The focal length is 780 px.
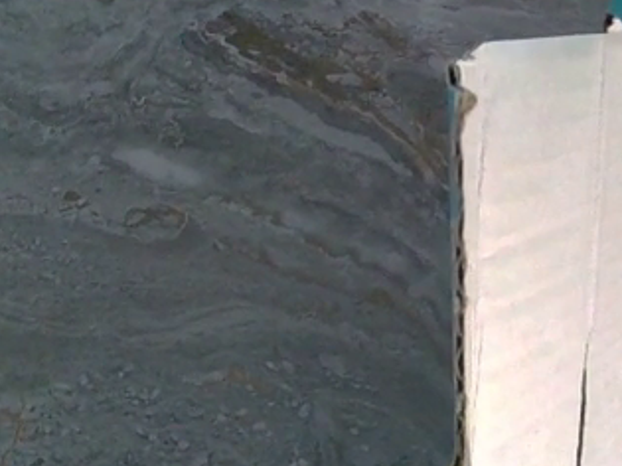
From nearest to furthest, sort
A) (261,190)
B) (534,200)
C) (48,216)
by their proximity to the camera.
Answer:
1. (534,200)
2. (48,216)
3. (261,190)

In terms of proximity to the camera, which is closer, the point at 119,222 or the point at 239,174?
the point at 119,222

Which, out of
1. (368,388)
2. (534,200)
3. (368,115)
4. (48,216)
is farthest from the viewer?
(368,115)

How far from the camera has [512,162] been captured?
85 mm

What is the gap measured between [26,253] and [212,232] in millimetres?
62

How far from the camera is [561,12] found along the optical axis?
42.2 cm

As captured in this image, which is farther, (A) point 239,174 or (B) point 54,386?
(A) point 239,174

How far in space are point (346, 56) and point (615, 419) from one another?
0.876 ft

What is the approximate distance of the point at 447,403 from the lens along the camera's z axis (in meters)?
0.274

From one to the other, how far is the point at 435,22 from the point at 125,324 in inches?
8.76

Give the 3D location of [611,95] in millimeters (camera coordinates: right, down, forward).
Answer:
(42, -19, 104)

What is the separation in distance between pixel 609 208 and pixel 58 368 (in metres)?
0.201

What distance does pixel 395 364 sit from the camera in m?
0.280

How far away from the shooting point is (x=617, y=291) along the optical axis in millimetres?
119

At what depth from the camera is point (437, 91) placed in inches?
14.46

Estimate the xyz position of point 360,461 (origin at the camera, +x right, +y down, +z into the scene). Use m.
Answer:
(0.016, 0.077, 0.257)

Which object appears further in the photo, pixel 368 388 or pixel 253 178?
pixel 253 178

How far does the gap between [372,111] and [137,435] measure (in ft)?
0.573

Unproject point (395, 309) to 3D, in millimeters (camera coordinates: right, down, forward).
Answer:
(32, 29, 294)

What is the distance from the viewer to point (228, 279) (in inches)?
11.42

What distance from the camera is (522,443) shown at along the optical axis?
4.02 inches

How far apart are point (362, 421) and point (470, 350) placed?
18.8 centimetres

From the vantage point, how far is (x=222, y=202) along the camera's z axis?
0.309 metres
